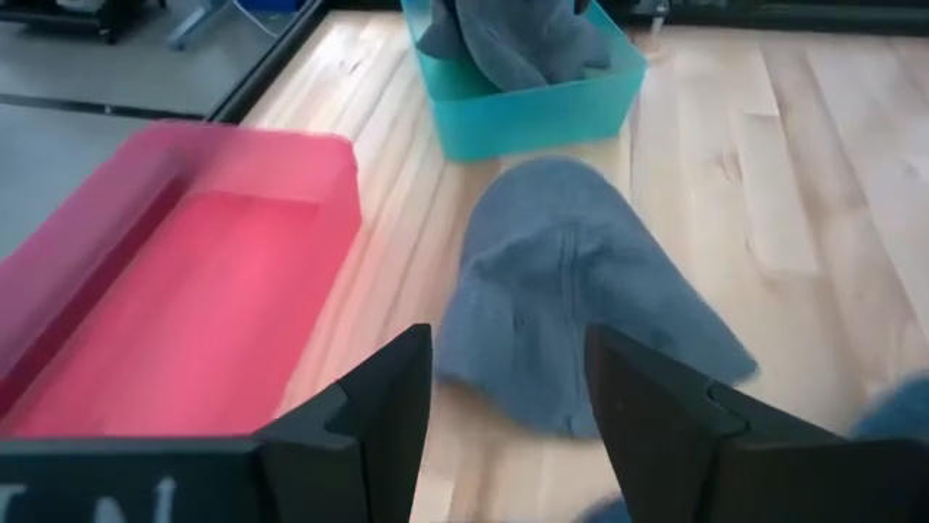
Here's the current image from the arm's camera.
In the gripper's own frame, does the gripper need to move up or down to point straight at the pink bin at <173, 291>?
Down
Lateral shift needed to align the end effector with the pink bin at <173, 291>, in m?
0.236 m to the left
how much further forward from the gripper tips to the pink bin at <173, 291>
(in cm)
Roughly 23.1 cm
